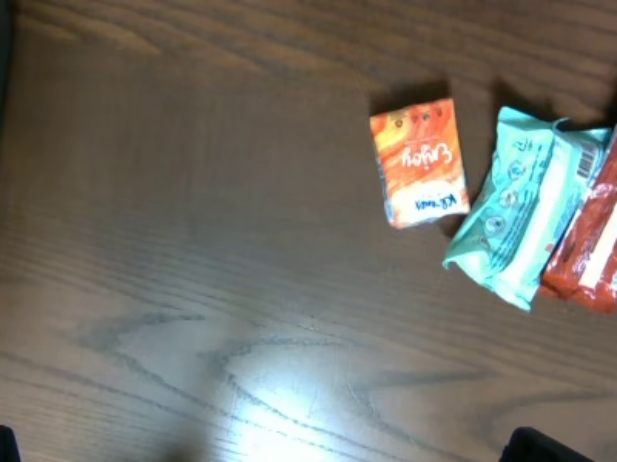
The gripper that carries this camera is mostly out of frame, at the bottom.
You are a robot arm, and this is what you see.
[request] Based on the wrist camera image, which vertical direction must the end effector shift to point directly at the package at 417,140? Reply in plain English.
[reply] Camera frame says up.
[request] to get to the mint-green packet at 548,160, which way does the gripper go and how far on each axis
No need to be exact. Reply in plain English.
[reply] 177 mm to the right, 3 mm up and 233 mm forward, gripper frame.
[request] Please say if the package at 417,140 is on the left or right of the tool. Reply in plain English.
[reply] Pretty sure it's right.
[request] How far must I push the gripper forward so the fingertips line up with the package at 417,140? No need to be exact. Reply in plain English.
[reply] Estimated 250 mm.
